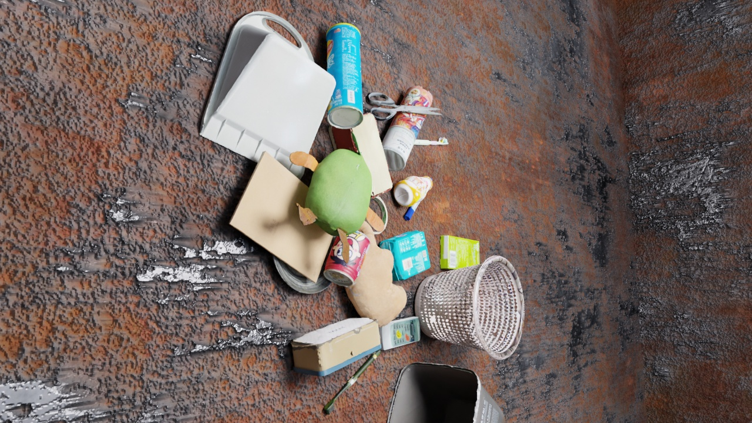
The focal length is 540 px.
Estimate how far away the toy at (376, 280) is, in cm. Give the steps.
Edges: (359, 229), (391, 321)
Actual size across the line of sight ≈ 19.8 cm
Size in the image = √((391 − 359)² + (321 − 229)²) = 97 px
Distance from the camera = focal length × actual size / size in the image = 540 × 19.8 / 97 = 110.2 cm
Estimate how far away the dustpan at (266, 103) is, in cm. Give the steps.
Edges: (286, 20), (237, 153)
Actual size across the line of sight ≈ 26.1 cm
Size in the image = √((286 − 237)² + (153 − 20)²) = 142 px
Distance from the camera = focal length × actual size / size in the image = 540 × 26.1 / 142 = 99.3 cm
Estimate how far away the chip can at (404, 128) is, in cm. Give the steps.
Edges: (423, 88), (389, 169)
Actual size across the line of sight ≈ 20.3 cm
Size in the image = √((423 − 389)² + (169 − 88)²) = 88 px
Distance from the camera = focal length × actual size / size in the image = 540 × 20.3 / 88 = 124.6 cm
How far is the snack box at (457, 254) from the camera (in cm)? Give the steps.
Edges: (440, 252), (479, 252)
Actual size across the line of sight ≈ 10.2 cm
Size in the image = 479 − 440 = 39 px
Distance from the camera = focal length × actual size / size in the image = 540 × 10.2 / 39 = 141.2 cm
